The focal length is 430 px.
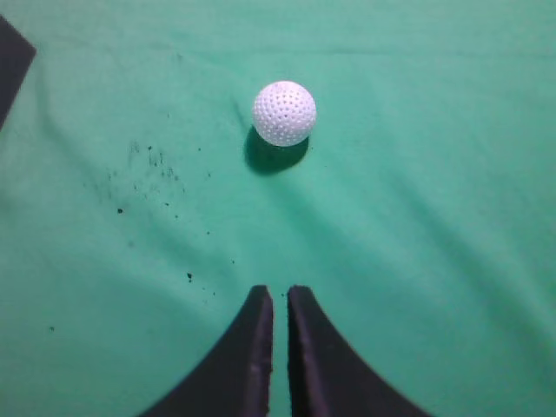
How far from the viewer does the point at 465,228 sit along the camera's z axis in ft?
0.835

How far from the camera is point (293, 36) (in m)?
0.316

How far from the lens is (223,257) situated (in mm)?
264

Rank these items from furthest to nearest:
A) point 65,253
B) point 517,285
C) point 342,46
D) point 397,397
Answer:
point 342,46
point 65,253
point 517,285
point 397,397

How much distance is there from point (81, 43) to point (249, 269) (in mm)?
226

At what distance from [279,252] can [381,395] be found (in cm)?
19.4

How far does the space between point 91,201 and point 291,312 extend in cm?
22.7

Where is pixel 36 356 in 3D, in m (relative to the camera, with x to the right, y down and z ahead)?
(-0.144, 0.097, 0.255)

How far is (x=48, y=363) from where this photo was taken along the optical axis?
0.831ft

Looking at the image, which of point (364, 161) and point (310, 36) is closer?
point (364, 161)

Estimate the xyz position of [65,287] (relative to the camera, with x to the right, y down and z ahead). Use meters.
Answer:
(-0.133, 0.059, 0.267)

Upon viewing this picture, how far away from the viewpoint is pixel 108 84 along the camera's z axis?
319 millimetres

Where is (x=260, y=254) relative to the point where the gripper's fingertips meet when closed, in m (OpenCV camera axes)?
(-0.011, 0.013, 0.141)

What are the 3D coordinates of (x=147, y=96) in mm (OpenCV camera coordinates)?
(-96, -70, 311)

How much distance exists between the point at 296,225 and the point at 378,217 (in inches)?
1.99

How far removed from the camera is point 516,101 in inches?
10.97

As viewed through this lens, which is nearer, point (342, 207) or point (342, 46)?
point (342, 207)

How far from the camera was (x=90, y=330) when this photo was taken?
257 millimetres

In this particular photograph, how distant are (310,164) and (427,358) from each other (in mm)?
132

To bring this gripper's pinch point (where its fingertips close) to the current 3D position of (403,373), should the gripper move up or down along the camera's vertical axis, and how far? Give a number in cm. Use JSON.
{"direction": "down", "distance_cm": 7.2}

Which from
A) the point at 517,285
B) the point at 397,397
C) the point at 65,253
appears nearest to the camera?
the point at 397,397

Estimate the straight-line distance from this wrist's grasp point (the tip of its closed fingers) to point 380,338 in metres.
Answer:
0.142

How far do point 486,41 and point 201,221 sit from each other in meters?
0.230

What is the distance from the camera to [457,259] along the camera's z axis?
0.249 meters

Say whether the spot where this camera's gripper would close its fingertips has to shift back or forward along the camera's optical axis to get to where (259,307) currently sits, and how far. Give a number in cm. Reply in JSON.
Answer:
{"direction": "back", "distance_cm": 2.2}

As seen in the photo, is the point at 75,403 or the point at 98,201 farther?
the point at 98,201

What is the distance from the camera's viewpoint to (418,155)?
273 millimetres
